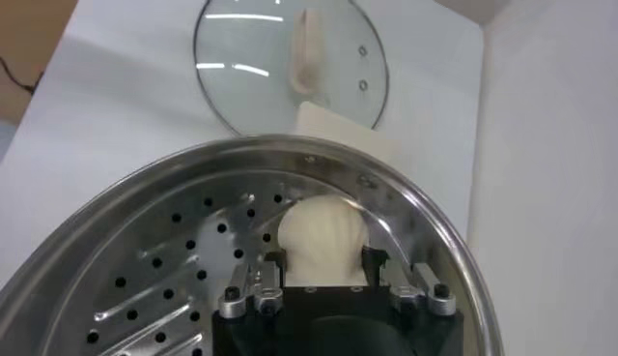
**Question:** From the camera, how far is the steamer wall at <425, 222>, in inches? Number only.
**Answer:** 9.0

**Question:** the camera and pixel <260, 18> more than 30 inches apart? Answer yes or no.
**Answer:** No

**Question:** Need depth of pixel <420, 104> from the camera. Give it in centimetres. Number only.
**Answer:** 50.0

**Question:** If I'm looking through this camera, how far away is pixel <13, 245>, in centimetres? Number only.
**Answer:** 31.7

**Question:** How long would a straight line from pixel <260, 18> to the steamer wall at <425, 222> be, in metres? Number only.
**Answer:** 0.372

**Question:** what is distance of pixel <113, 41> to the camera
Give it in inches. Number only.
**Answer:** 15.0

